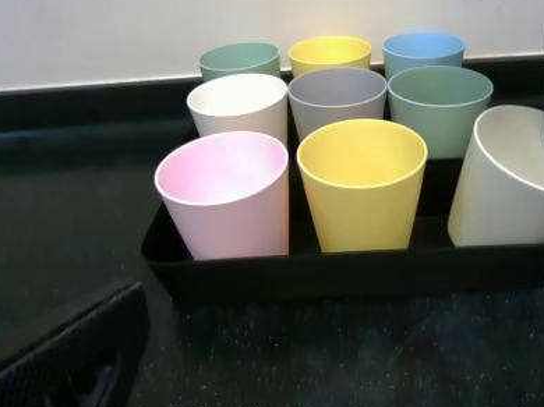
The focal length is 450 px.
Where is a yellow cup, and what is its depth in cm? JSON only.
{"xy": [360, 188], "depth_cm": 25.0}
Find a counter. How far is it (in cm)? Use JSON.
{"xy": [14, 230], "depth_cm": 37.7}
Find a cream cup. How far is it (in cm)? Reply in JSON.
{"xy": [516, 195], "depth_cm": 24.5}
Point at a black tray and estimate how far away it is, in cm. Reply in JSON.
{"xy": [363, 272], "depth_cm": 28.5}
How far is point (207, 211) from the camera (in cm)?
24.4
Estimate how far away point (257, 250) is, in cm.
27.7
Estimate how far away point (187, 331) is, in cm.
27.8
